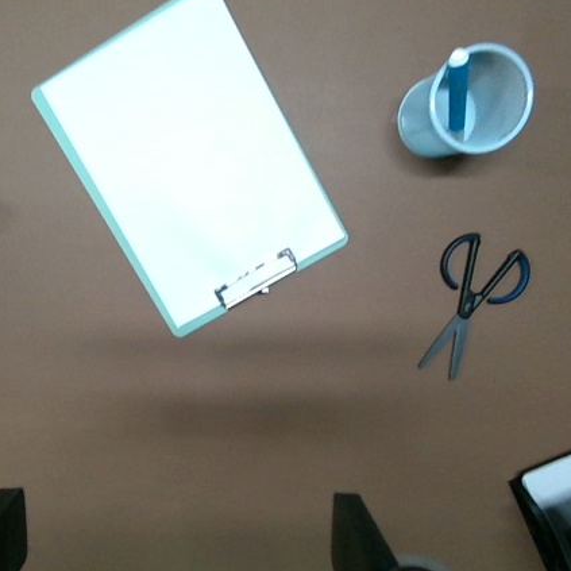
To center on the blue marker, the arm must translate right.
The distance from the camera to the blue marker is 0.429 m.
